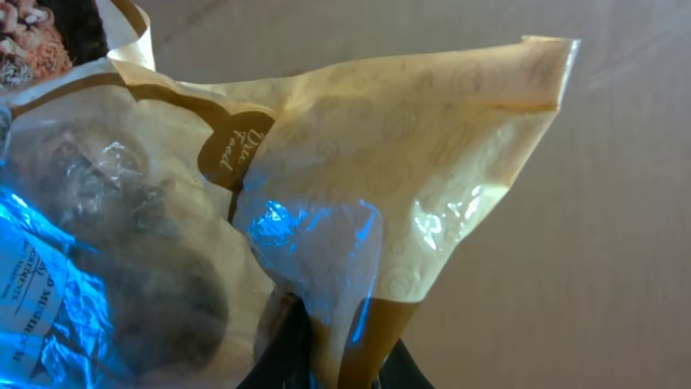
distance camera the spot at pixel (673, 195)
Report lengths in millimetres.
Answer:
It's roughly 297 millimetres from the lens.
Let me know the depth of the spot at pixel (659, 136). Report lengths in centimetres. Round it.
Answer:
About 26 centimetres from the camera.
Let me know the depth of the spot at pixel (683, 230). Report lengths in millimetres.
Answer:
Approximately 325 millimetres.
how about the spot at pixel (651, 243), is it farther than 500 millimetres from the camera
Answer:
Nope
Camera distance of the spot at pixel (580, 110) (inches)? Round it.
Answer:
9 inches from the camera.
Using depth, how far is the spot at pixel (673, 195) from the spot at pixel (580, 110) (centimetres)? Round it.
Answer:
Around 15 centimetres, point to point.
